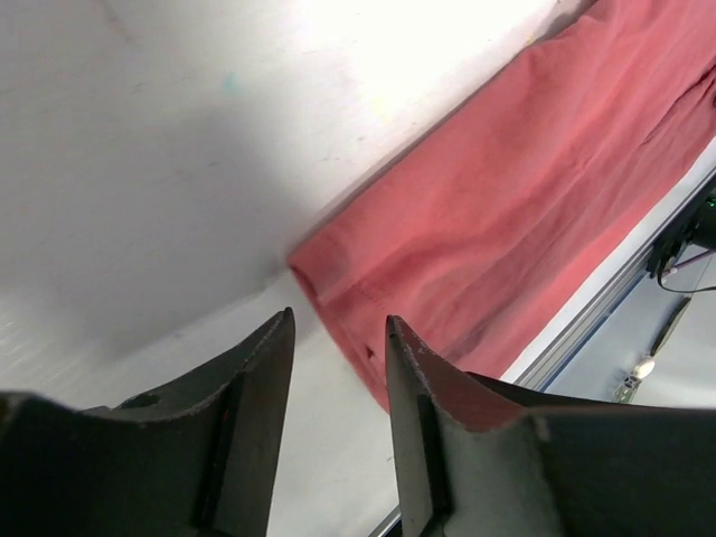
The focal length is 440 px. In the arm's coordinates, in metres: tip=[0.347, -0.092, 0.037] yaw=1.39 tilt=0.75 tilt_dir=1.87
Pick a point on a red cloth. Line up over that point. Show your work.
Red cloth: pixel (481, 232)
Spot straight below the gripper: (292, 285)
Gap right in the picture ≈ 0.104 m
Gap up in the picture ≈ -0.006 m, ignoring height (the point only appears above the landing spot because of the viewpoint)
Picture right, in the arm's axes = (cos(yaw), sin(yaw)) = (cos(1.39), sin(1.39)) = (0.180, 0.984)
Picture up, in the arm's axes = (-sin(yaw), cos(yaw)) = (-0.984, 0.180)
Move = gap right · picture right + gap up · picture up = 0.104 · (0.180, 0.984) + (-0.006) · (-0.984, 0.180) = (0.025, 0.101) m
New position = tip + move = (0.347, -0.092) + (0.025, 0.101) = (0.372, 0.009) m
Length of the move = √(0.025² + 0.101²) = 0.104 m
Lined up to begin with (within 0.02 m)? 0.104 ≥ 0.02, so no
